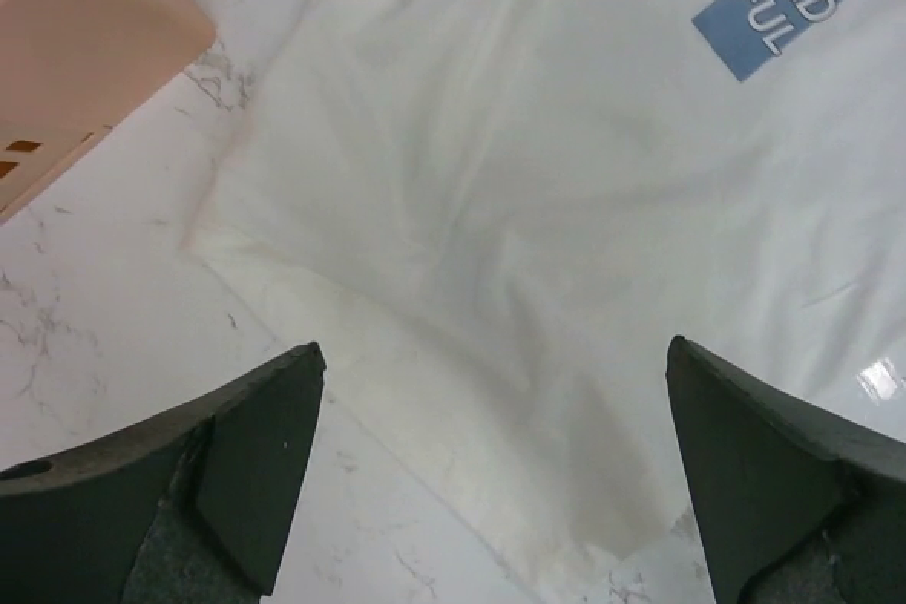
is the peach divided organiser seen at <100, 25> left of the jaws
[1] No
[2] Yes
[2] Yes
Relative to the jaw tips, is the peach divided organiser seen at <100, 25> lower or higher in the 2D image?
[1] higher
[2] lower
[1] higher
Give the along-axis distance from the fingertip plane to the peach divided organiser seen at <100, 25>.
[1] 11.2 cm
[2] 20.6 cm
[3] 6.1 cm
[1] 11.2 cm
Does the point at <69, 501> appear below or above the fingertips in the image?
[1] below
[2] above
[1] below
